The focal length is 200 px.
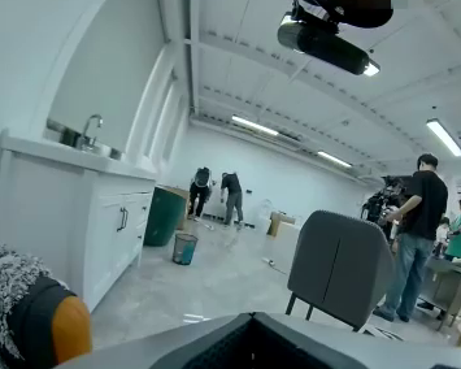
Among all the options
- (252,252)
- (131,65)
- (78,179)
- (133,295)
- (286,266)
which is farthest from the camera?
(252,252)

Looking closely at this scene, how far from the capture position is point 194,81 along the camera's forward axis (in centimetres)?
352.6

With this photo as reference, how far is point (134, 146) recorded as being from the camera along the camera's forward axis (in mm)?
2305

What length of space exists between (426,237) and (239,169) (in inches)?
155.08

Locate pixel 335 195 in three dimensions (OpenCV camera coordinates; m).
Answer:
(2.707, 0.234, 4.594)

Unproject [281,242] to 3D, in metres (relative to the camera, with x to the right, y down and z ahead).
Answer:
(0.754, 0.856, 2.738)

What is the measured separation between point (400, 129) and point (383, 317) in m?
3.268

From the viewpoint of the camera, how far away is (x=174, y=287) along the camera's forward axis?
1297 mm

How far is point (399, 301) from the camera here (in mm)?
1400

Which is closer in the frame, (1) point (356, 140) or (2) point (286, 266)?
(2) point (286, 266)

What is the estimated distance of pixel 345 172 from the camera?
15.005 ft

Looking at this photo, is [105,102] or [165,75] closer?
[105,102]

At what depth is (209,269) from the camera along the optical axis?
5.957 feet

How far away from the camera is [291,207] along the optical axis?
15.295 ft

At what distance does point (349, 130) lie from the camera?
3.726 meters

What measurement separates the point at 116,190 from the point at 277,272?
2064mm

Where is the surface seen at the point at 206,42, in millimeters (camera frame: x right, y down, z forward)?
(-350, -2007, 2481)

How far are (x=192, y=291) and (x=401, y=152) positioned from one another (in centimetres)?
494.2

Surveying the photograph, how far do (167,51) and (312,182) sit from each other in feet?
13.360

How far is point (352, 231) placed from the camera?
2.091ft

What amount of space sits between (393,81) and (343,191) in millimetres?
3140

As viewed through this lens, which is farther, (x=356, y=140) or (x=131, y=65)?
(x=356, y=140)

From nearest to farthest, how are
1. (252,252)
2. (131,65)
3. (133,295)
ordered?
1. (133,295)
2. (131,65)
3. (252,252)
